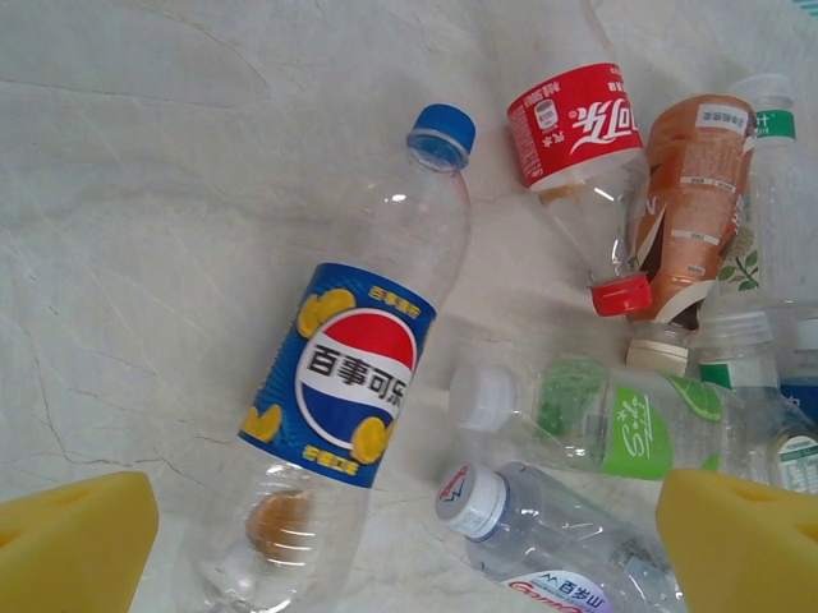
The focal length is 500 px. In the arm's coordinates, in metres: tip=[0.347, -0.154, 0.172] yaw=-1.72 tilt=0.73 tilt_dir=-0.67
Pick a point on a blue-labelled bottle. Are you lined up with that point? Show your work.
Blue-labelled bottle: at (352, 383)
Where the gripper would land if lowered vertically: (297, 446)
Error right in the image ≈ 0.019 m
Error up in the image ≈ 0.022 m
Image right, in the arm's axes = (cos(yaw), sin(yaw)) = (cos(-1.72), sin(-1.72)) = (-0.149, -0.989)
Image up, in the arm's axes = (-sin(yaw), cos(yaw)) = (0.989, -0.149)
Move = error right × image right + error up × image up = 0.019 × (-0.149, -0.989) + 0.022 × (0.989, -0.149) = (0.019, -0.022) m
New position = tip + move = (0.347, -0.154) + (0.019, -0.022) = (0.366, -0.176) m
Distance to move = √(0.019² + (-0.022)²) = 0.029 m
Lined up (within 0.02 m)? 0.029 ≥ 0.02, so no
